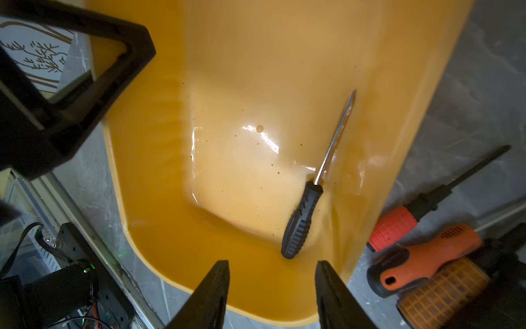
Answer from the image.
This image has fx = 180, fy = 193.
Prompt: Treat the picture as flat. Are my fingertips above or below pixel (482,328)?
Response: Above.

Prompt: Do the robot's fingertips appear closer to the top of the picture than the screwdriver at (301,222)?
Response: No.

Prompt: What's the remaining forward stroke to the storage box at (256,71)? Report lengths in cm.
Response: About 10.7 cm.

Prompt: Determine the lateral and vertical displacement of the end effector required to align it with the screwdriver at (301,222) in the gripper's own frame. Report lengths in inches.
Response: Right 1.2 in, down 1.0 in.

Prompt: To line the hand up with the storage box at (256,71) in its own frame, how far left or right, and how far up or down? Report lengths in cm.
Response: Left 0.9 cm, up 8.4 cm.

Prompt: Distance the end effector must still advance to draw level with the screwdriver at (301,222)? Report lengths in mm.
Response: About 60 mm.

